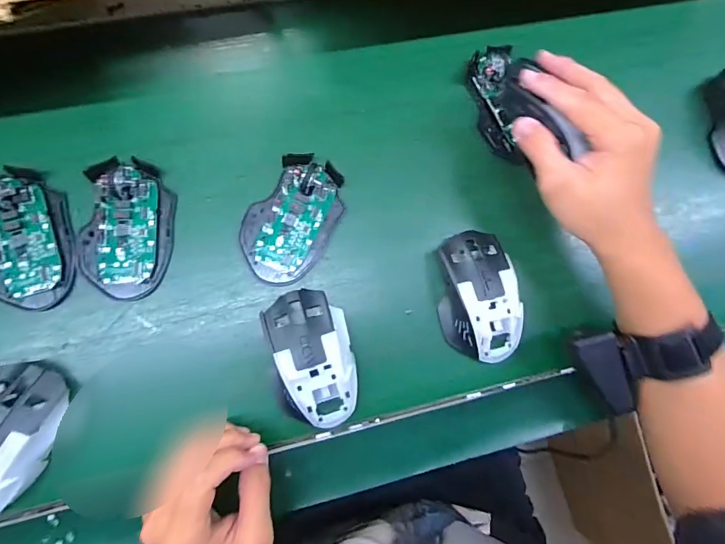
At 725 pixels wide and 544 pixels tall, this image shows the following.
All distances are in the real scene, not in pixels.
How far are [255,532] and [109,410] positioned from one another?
162 millimetres

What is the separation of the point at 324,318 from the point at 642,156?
264 mm

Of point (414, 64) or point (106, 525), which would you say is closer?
point (106, 525)

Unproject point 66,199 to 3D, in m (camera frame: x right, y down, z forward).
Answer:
(-0.249, -0.061, 0.346)

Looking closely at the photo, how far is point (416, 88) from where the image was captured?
1.382 feet

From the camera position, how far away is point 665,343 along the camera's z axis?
31.0 centimetres

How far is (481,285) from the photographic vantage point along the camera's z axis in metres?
0.352

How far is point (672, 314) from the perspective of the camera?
307 mm

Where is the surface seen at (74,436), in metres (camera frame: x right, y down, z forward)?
(-0.235, 0.134, 0.341)

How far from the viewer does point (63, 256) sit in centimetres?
33.9

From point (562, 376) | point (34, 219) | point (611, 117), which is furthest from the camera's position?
point (562, 376)

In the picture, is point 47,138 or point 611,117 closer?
point 611,117

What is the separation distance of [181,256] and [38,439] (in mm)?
170

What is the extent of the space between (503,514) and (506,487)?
36 mm

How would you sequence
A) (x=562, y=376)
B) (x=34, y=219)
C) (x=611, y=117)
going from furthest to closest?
(x=562, y=376) > (x=34, y=219) > (x=611, y=117)

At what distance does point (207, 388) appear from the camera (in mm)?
355

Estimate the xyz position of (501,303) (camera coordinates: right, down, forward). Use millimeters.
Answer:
(118, 26, 353)

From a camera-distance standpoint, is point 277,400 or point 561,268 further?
point 561,268

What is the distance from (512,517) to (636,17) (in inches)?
23.90

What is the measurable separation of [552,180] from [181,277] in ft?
1.015

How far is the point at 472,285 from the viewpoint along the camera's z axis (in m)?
0.352

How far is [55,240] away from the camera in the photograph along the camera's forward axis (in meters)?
0.338

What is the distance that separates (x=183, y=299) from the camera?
13.83 inches
